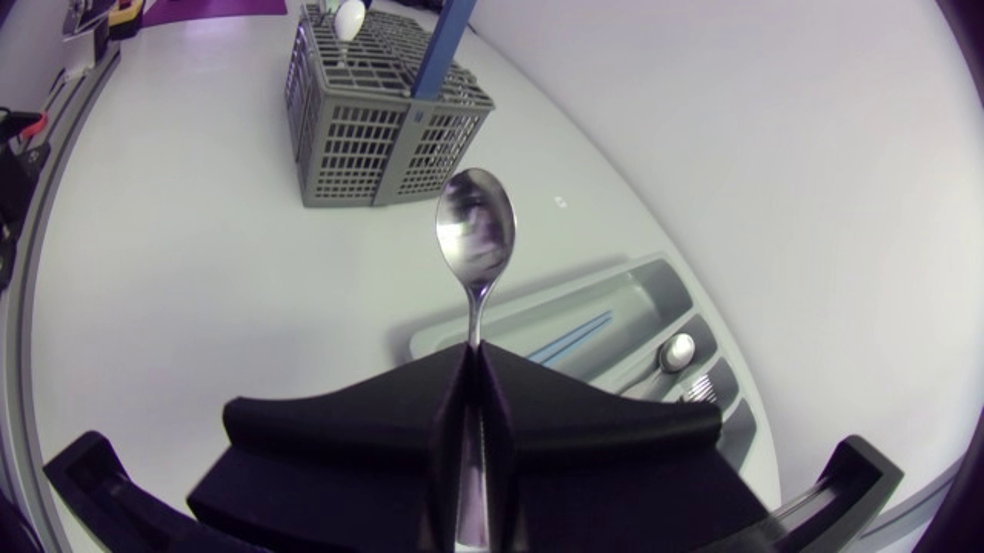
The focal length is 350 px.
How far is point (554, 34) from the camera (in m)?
0.70
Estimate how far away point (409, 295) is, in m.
0.28
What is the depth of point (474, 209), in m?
0.11
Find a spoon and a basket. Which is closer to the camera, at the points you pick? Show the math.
Spoon: at (477, 220), depth ≈ 11.0 cm
Basket: at (380, 140), depth ≈ 24.7 cm
Comparison: 11.0 < 24.7
Closer to the camera: spoon
